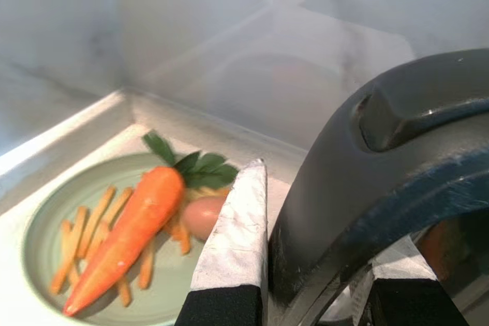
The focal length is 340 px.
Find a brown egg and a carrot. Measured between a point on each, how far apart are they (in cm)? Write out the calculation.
Brown egg: at (202, 210), depth ≈ 31.4 cm
Carrot: at (151, 206), depth ≈ 30.3 cm
Gap in the image plane ≈ 4.4 cm
Depth gap = 31.4 - 30.3 = 1.1 cm
Distance = √(gap in the image plane² + depth gap²) = √(4.4² + 1.1²) = 4.5 cm
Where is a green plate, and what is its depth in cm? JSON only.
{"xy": [149, 314], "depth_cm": 27.4}
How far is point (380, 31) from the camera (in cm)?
27.2
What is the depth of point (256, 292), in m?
0.081
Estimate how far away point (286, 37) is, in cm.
30.7
